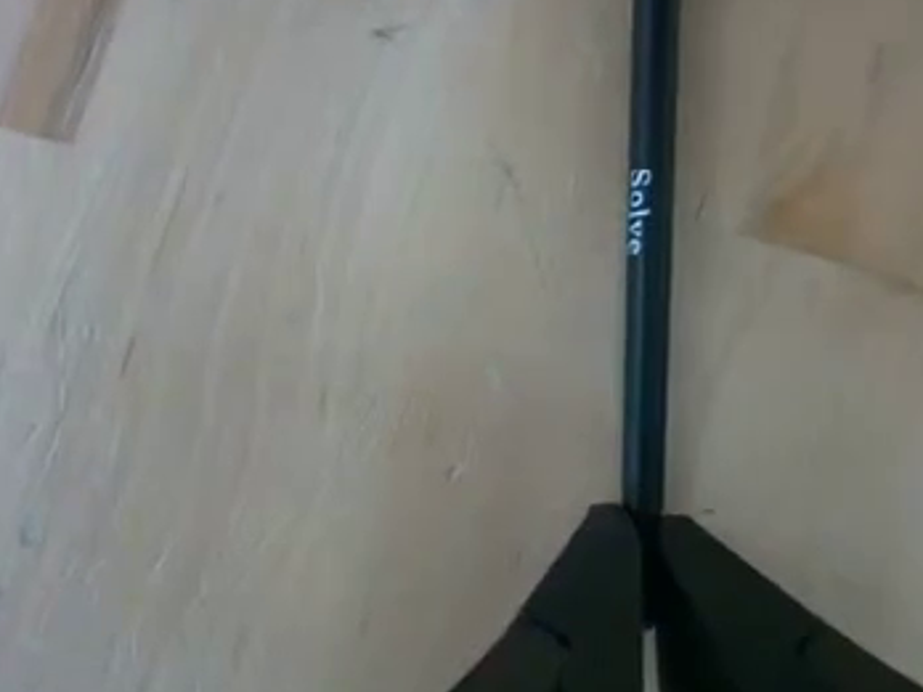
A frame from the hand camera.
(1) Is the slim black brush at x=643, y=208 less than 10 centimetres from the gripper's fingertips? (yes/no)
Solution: Yes.
